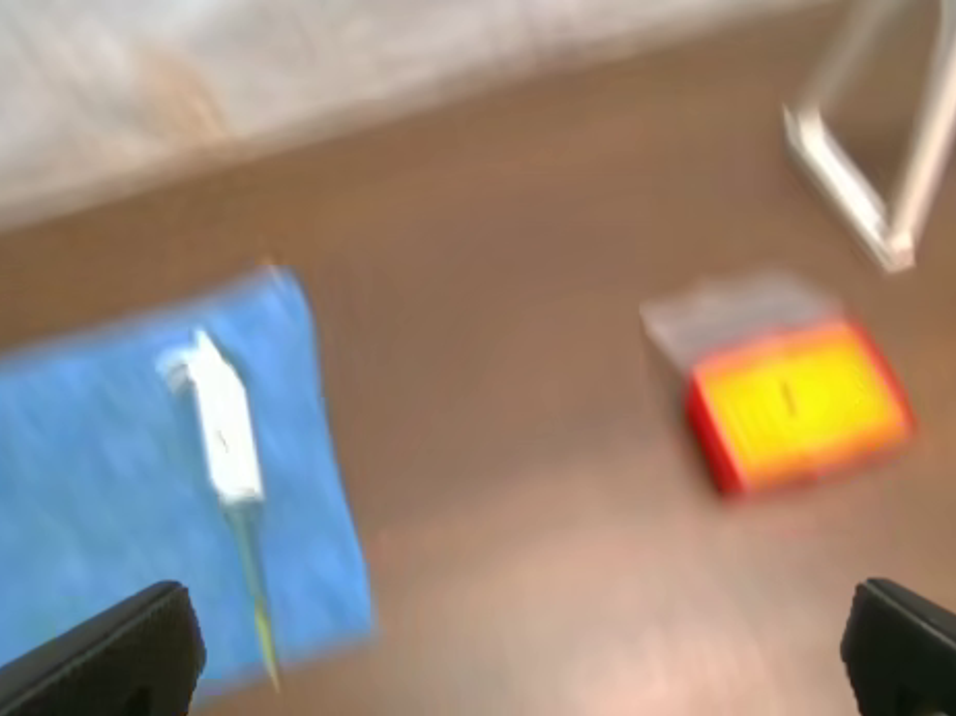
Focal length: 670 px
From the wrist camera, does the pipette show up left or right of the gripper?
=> left
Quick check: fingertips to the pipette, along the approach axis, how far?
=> around 0.33 m
